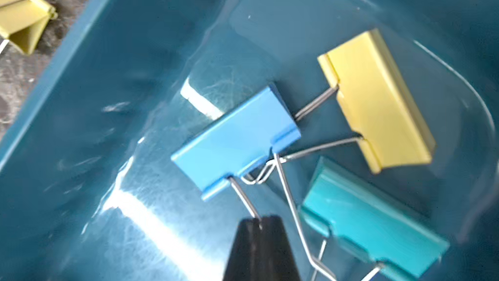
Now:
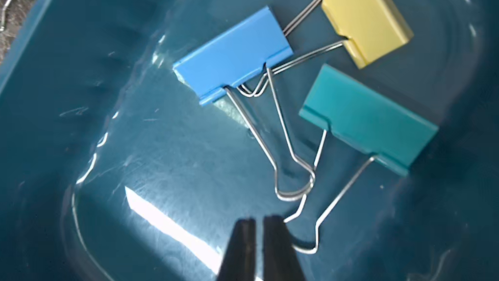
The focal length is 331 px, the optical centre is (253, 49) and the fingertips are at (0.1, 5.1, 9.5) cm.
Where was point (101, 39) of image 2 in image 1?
[97, 121]
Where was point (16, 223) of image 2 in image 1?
out of view
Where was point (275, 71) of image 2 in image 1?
[282, 158]
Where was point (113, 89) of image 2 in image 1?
[106, 168]
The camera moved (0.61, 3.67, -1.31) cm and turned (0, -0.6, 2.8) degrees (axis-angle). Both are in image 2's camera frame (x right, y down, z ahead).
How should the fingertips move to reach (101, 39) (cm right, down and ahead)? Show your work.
Same point in image 1: (97, 121)
Lens distortion: small
With the camera's turn undone = (97, 121) rotated by (0, 0.6, -2.8) degrees = (105, 128)
Shift in y = 128 - 39 = 89 px
Pixels from centre = 128 - 49 = 79 px
Depth = (focal length · move down - pixels from centre · move ahead) / shift = (331 · 3.67 - 79 · (-1.31)) / 89 = (1214.77 - (-103.49)) / 89 = 1318.26 / 89 = 14.8 cm
Right of the camera = (x - centre x) · depth / focal length = (101 - 253) · 14.8 / 331 = -6.8 cm
Down from the camera = (y - centre y) · depth / focal length = (39 - 49) · 14.8 / 331 = -0.4 cm
Offset = (right, down, depth) - fingertips = (-6.8, -0.4, 14.8) - (0.1, 5.1, 9.5) = (-6.9, -5.5, 5.3) cm
Between the fingers? no
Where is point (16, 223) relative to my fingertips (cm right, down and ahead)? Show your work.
Same point in image 1: out of view, so can't triangulate
Depth by eye ≈ 15.0 cm
Right of the camera ≈ -10.8 cm
Down from the camera ≈ 7.4 cm
Offset = (right, down, depth) - fingertips = (-10.8, 7.4, 15.0) - (0.1, 5.1, 9.5) = (-10.9, 2.3, 5.5) cm
Between the fingers? no
